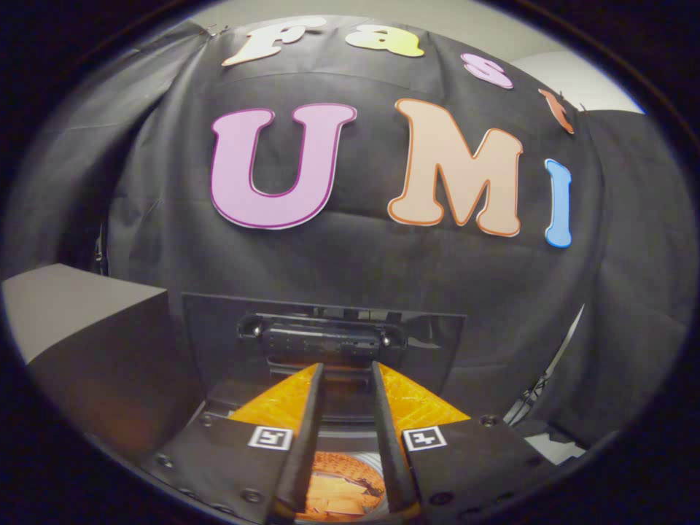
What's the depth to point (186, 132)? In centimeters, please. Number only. 35.9
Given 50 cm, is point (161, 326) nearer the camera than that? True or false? True
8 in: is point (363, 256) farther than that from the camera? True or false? True
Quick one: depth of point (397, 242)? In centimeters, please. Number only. 42.0
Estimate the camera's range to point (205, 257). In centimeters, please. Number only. 41.8
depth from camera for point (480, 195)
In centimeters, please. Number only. 40.4
